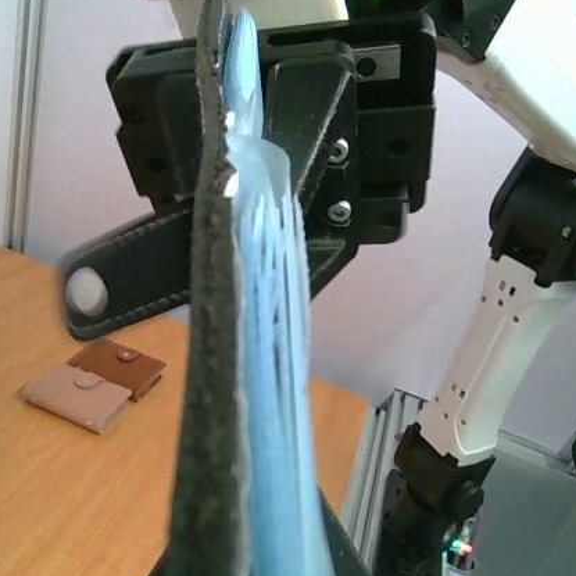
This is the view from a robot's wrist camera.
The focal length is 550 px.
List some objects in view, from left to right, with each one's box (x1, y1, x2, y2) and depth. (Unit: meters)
1. brown leather wallet: [19, 364, 130, 433]; 0.642 m
2. brown leather wallet: [69, 339, 165, 401]; 0.715 m

